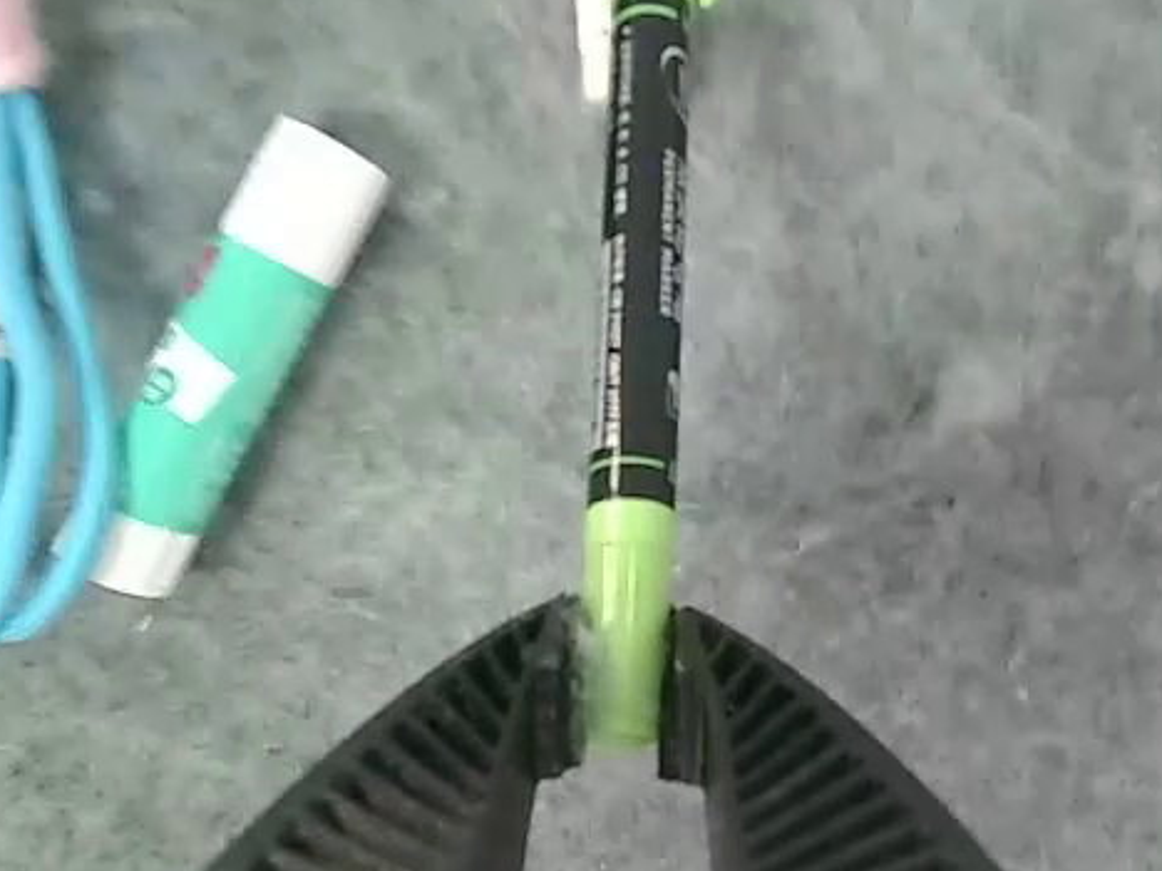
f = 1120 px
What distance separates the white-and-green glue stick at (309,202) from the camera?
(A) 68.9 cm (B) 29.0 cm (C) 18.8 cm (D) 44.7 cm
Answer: (C) 18.8 cm
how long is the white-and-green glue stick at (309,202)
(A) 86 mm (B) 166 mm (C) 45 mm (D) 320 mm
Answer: (A) 86 mm
